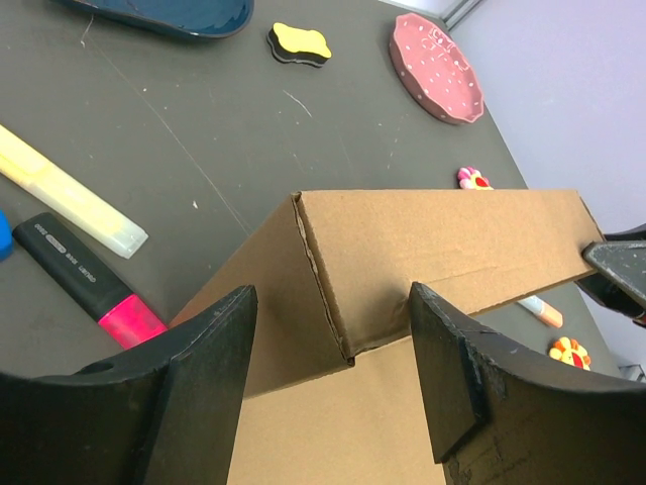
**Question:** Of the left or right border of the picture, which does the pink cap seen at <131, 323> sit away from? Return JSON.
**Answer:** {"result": "right"}

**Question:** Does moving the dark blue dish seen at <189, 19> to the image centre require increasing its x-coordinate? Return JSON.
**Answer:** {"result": "yes"}

